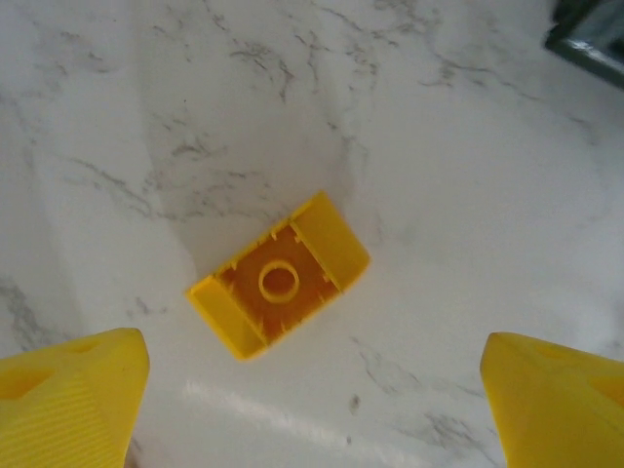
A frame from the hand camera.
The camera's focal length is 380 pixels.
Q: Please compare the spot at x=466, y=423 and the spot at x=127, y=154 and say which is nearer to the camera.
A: the spot at x=127, y=154
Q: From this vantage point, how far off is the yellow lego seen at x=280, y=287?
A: 5.1 inches
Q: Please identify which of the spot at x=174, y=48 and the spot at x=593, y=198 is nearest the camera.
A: the spot at x=174, y=48
